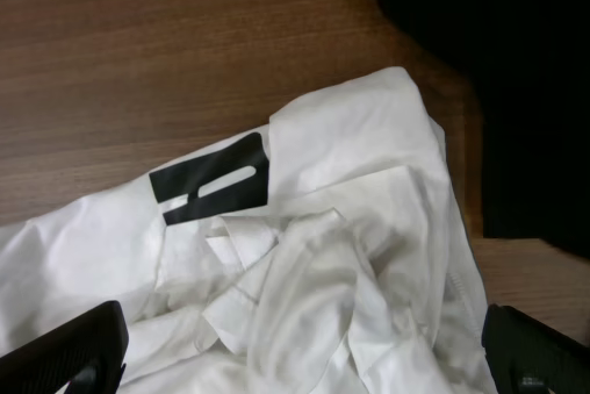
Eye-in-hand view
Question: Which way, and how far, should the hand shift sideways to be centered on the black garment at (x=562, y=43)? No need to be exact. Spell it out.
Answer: right: thirteen centimetres

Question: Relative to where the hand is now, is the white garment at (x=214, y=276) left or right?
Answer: left

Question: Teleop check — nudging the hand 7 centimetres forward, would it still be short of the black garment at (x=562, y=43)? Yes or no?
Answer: yes

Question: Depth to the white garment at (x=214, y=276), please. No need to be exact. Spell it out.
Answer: twenty-four centimetres

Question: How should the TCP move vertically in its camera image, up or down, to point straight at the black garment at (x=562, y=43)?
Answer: up

